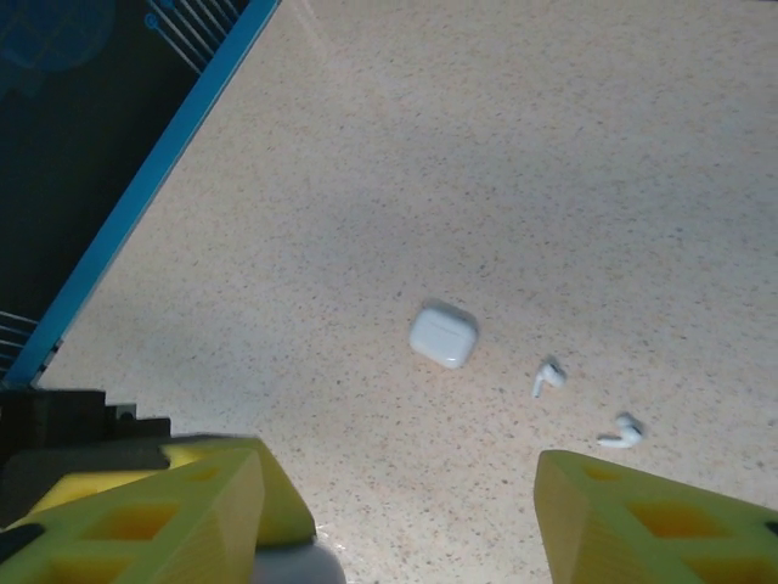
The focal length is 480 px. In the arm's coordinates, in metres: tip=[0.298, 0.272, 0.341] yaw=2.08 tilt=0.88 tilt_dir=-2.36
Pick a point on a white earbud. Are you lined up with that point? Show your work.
White earbud: pixel (630, 428)
Going straight down, the gripper lands at: (523, 482)
Offset right in the picture ≈ 0.084 m
Offset up in the picture ≈ 0.038 m
Picture right, in the arm's axes = (cos(yaw), sin(yaw)) = (cos(2.08), sin(2.08)) = (-0.487, 0.873)
Picture up, in the arm's axes = (-sin(yaw), cos(yaw)) = (-0.873, -0.487)
Move = offset right × picture right + offset up × picture up = 0.084 × (-0.487, 0.873) + 0.038 × (-0.873, -0.487) = (-0.074, 0.055) m
New position = tip + move = (0.298, 0.272) + (-0.074, 0.055) = (0.224, 0.327) m
Length of the move = √((-0.074)² + 0.055²) = 0.092 m
Lined up (within 0.02 m)? 0.092 ≥ 0.02, so no
